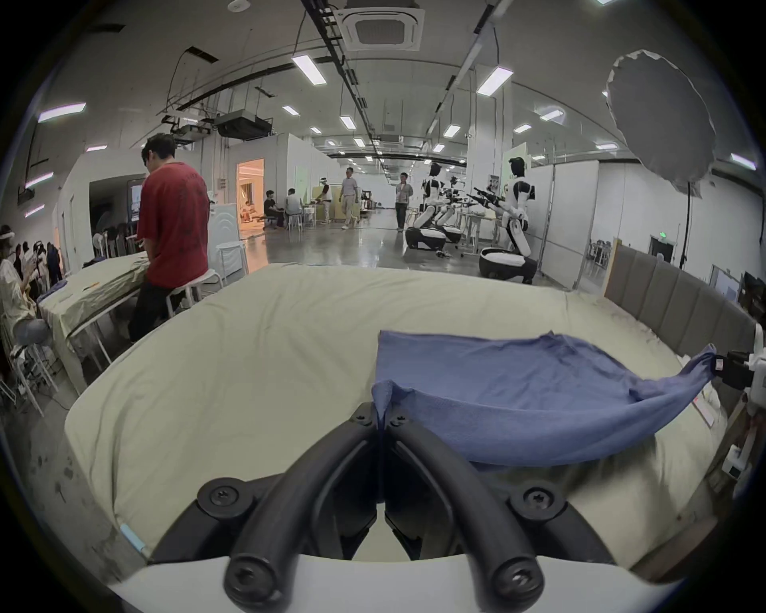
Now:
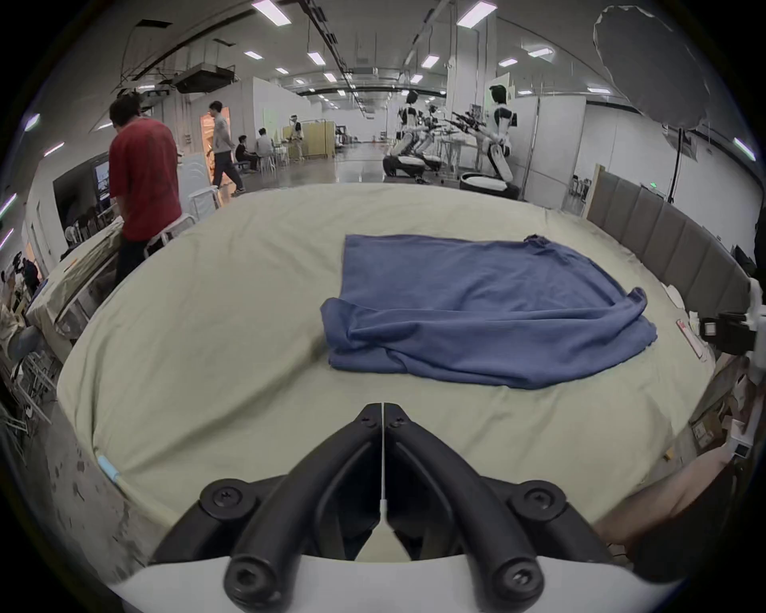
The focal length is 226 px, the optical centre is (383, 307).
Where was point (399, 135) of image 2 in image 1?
[422, 208]
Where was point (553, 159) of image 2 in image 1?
[570, 230]
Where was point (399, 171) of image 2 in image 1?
[421, 243]
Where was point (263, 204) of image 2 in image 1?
[291, 283]
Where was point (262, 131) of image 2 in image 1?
[292, 190]
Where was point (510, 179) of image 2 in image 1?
[528, 254]
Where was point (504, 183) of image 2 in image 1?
[522, 258]
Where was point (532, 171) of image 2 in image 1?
[549, 242]
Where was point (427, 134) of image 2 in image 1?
[448, 206]
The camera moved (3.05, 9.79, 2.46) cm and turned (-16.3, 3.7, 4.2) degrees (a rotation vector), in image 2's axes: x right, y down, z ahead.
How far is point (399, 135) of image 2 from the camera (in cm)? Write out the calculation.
In image 1: (422, 208)
Lens distortion: too large to triangulate
Depth by eye ≈ 317.7 cm
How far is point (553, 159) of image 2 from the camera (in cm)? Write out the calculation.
In image 1: (570, 230)
Lens distortion: too large to triangulate
Depth by eye ≈ 200.6 cm
